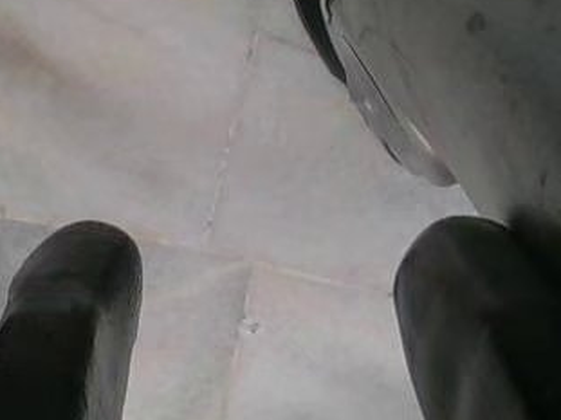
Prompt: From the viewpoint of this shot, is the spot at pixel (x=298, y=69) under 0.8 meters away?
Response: Yes

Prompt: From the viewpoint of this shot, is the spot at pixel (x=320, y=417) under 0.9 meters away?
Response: Yes

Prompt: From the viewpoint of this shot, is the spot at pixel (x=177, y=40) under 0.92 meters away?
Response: Yes

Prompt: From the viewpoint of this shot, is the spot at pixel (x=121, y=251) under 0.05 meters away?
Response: No

